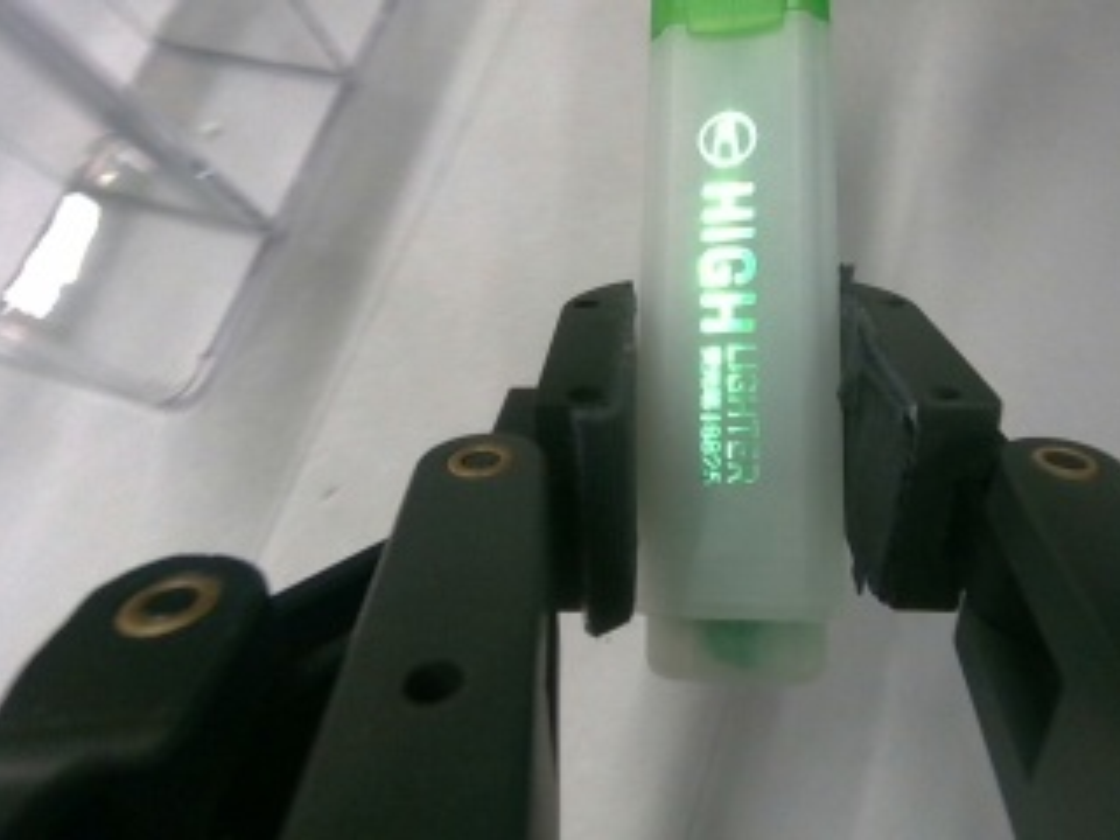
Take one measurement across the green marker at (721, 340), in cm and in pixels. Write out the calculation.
Physical span ≈ 2.1 cm
Opposite edges: (642, 343), (834, 338)
Span in pixels = √((834 − 642)² + (343 − 338)²) = 192 px
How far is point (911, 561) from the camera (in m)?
0.074
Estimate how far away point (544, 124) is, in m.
0.163
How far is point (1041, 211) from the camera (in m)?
0.142
